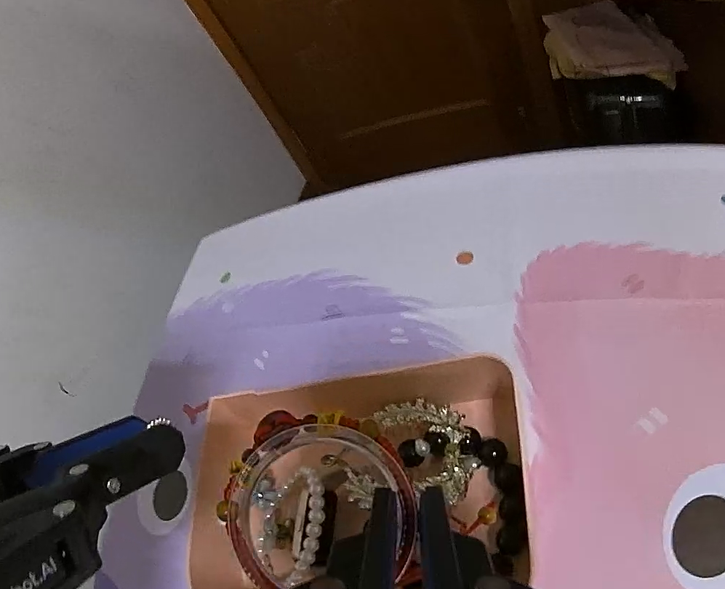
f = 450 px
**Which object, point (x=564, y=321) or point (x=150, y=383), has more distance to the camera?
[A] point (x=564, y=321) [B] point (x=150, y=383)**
B

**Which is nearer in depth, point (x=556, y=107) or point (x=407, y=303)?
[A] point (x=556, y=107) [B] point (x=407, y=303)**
B

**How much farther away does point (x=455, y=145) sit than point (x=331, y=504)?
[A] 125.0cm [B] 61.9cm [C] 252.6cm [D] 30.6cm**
A

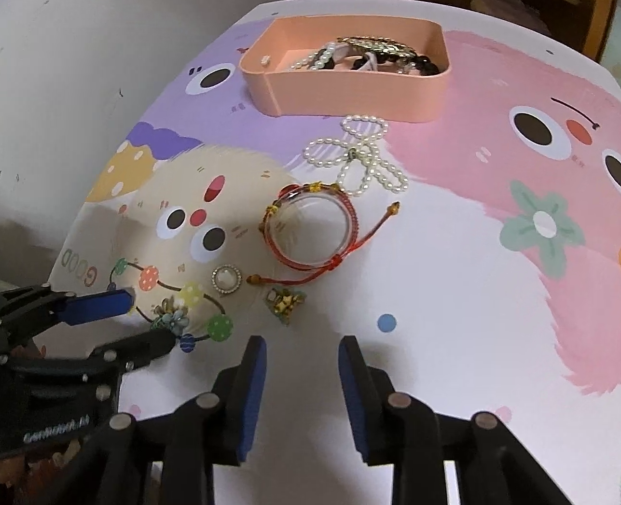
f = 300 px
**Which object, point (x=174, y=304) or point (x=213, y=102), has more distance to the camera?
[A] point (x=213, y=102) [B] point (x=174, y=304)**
A

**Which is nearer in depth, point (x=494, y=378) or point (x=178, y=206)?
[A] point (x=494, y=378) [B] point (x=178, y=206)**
A

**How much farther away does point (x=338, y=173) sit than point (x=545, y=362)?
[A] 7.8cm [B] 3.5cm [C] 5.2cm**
A

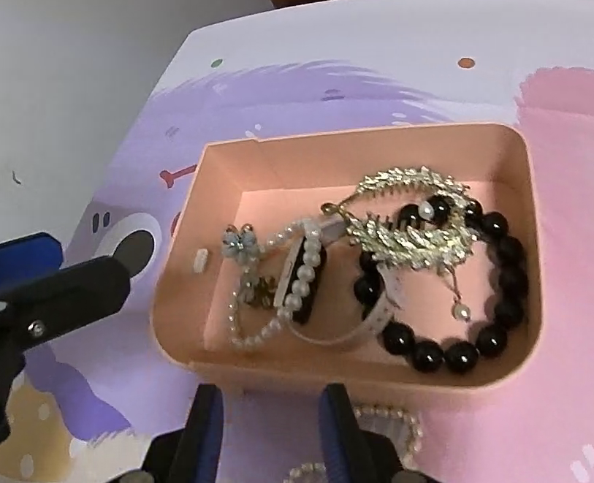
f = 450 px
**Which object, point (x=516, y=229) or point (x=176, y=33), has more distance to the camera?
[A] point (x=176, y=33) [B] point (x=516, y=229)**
A

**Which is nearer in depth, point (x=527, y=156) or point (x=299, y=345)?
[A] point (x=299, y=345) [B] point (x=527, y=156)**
B

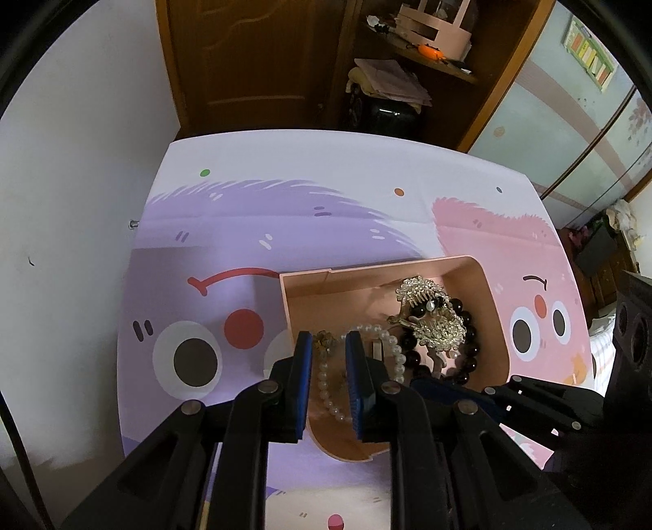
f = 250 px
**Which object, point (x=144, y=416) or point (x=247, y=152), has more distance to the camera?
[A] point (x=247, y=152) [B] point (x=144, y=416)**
A

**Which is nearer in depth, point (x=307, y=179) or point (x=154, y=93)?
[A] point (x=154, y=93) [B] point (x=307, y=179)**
B

